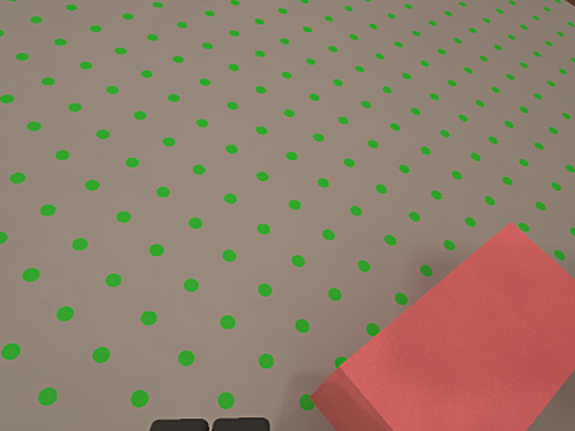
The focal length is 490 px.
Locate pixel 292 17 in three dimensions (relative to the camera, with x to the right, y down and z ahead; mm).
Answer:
(3, -111, 285)

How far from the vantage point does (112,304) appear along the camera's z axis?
0.546 ft

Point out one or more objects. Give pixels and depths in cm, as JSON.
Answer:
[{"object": "block", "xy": [462, 373], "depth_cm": 14.5}]

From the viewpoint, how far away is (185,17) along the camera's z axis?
0.264 meters

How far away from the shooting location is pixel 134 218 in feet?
0.616

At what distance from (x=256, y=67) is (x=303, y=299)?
129mm

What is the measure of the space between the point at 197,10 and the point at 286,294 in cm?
17.1

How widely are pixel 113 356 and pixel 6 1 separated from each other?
18.8 cm

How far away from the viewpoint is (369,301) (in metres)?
0.190

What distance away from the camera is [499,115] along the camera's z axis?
27.6cm

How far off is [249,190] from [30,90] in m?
0.104

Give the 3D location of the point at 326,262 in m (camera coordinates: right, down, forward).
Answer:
(0.016, 0.019, 0.196)

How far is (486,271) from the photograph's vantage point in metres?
0.169

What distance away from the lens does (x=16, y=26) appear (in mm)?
233

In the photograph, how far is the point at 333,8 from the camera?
0.299m
